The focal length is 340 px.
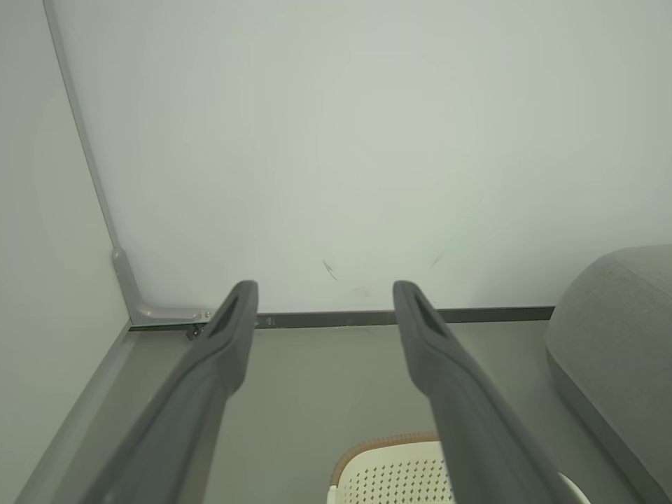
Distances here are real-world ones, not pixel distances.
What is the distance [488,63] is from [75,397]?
3.354ft

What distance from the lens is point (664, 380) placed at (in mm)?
468

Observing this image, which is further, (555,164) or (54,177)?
(555,164)

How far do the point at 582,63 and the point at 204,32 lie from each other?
2.451 ft

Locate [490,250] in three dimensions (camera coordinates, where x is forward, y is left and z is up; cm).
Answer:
(87.2, -39.1, 0.4)

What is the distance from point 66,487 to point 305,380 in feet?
1.525

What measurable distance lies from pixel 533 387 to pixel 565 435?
4.60 inches

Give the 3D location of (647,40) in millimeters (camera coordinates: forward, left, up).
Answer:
(651, -630, 428)

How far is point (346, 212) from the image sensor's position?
0.802 metres

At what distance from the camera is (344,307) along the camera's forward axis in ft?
3.065

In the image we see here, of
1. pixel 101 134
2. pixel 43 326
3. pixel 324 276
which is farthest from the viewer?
pixel 324 276

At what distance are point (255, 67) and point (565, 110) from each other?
2.129 ft

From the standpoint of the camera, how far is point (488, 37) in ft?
2.107

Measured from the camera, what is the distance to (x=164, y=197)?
758 millimetres

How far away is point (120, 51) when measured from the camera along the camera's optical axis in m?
0.622

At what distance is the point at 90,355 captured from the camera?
68.3cm

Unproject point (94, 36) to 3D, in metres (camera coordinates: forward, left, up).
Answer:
(0.606, 0.451, 0.404)

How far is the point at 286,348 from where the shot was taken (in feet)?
2.850

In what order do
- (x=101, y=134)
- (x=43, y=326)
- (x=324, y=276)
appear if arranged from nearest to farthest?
(x=43, y=326)
(x=101, y=134)
(x=324, y=276)

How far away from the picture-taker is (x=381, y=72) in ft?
2.180

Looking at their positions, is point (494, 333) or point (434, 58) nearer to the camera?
point (434, 58)

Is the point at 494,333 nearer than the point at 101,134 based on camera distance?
No

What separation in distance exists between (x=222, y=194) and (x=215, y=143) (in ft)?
0.375
